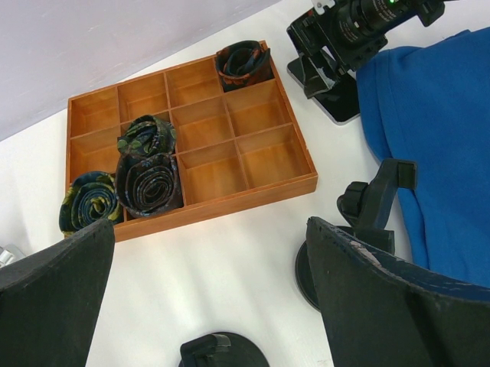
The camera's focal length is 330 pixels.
<question>Euclidean distance, fingertips → the blue cloth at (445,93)? Use a full sentence.</question>
<answer>From the fingertips, the distance to the blue cloth comes to 44.6cm.</answer>
